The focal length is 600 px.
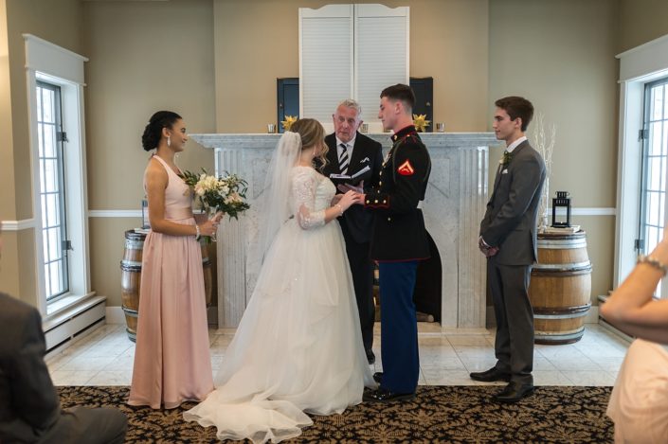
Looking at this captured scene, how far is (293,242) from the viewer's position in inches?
142

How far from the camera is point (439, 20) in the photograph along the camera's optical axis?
5387 mm

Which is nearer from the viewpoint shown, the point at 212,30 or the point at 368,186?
the point at 368,186

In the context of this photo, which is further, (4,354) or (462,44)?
(462,44)

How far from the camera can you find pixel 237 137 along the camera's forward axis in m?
5.16

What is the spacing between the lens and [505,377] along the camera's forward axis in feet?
13.4

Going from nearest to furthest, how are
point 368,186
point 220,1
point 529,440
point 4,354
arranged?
point 4,354, point 529,440, point 368,186, point 220,1

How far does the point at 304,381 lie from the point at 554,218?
2.81 m

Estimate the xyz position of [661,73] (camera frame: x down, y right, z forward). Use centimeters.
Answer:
(-120, 264, 484)

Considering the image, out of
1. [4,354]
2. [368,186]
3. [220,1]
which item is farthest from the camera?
[220,1]

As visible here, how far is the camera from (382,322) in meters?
3.66

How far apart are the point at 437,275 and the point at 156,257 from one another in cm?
304

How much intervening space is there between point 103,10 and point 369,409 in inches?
171

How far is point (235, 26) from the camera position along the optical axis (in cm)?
542

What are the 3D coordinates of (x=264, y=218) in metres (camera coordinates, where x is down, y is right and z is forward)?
(-0.02, -0.43, 3.72)

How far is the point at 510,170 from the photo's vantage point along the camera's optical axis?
378cm

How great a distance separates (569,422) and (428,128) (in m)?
2.82

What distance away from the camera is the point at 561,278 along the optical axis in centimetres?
480

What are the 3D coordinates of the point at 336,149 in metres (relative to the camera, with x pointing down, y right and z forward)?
(-0.53, 0.02, 4.41)

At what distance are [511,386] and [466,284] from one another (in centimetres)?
172

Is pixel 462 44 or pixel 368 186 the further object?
pixel 462 44

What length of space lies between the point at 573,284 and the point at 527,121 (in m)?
1.67

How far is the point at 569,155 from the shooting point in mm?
5602
